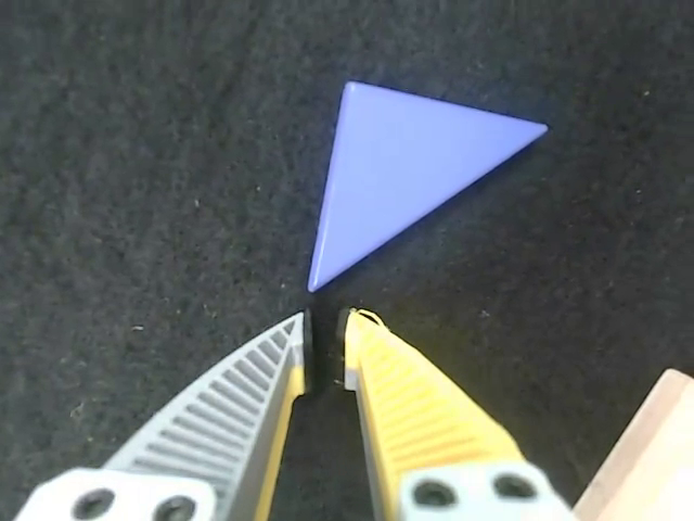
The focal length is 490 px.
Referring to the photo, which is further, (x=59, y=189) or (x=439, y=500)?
(x=59, y=189)

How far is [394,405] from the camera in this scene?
0.094 metres

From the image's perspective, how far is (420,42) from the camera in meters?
0.117

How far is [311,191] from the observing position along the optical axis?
0.393ft

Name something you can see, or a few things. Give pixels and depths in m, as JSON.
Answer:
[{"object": "black cloth", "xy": [131, 163], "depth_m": 0.116}]

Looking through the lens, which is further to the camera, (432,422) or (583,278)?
(583,278)

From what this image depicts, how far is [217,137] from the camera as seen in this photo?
0.116 m

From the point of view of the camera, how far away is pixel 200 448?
83 millimetres

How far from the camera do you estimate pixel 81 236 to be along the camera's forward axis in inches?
4.62

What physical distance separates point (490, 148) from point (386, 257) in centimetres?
3.6

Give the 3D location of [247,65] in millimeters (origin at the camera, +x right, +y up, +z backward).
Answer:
(-20, 44, -114)

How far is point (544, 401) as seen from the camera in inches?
5.24

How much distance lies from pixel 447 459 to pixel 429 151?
0.068 m

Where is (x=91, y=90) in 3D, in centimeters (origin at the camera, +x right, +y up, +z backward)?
(-5.5, 3.7, -11.3)

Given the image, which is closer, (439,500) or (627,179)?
(439,500)

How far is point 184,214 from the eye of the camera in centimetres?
11.8

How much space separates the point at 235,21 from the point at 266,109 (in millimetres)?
20

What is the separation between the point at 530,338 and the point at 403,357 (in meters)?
0.044
